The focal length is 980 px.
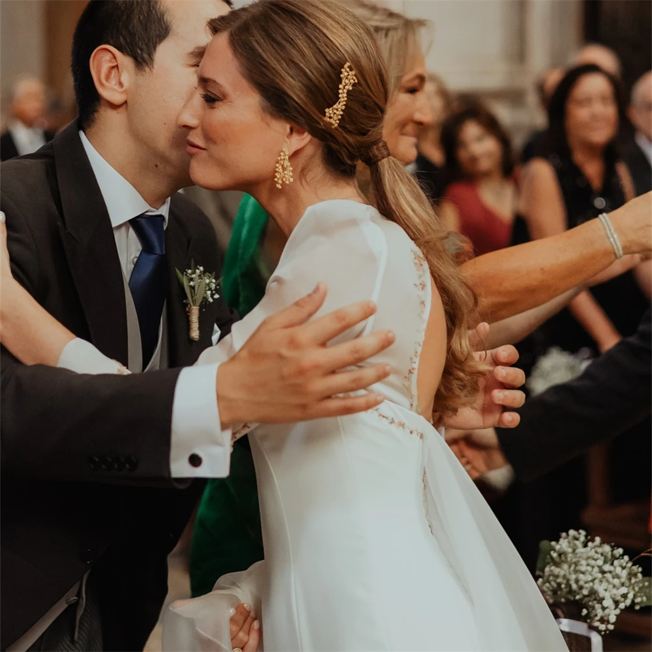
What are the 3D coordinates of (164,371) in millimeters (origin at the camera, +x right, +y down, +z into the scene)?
(-274, 78, 1669)

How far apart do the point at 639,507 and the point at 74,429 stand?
9.13 ft

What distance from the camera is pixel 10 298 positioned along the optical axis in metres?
1.81

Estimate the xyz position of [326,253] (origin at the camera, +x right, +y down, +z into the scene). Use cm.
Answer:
(0, -13, 175)

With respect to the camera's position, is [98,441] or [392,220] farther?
[392,220]

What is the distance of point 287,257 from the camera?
182 centimetres

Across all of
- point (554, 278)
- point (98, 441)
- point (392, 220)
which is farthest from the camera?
point (554, 278)

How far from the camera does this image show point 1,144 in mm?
8195

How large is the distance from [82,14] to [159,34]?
0.26 metres

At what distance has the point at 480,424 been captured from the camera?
7.36 ft

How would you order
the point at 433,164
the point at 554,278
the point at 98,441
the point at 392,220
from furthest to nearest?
the point at 433,164, the point at 554,278, the point at 392,220, the point at 98,441

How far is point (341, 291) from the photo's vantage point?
5.72ft

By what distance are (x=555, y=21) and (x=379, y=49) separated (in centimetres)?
782

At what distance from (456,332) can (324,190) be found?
42cm

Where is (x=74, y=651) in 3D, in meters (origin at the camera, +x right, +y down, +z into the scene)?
(-0.56, 0.73, 2.19)

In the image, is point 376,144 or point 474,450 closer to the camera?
point 376,144

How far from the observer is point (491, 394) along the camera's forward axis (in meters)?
2.20

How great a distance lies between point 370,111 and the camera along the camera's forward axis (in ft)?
6.47

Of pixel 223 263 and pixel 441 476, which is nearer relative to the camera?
pixel 441 476

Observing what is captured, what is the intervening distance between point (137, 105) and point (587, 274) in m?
1.19

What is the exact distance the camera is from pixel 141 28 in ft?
7.57

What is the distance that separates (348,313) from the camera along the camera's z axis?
1547 millimetres

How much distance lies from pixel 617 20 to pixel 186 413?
8.90 meters
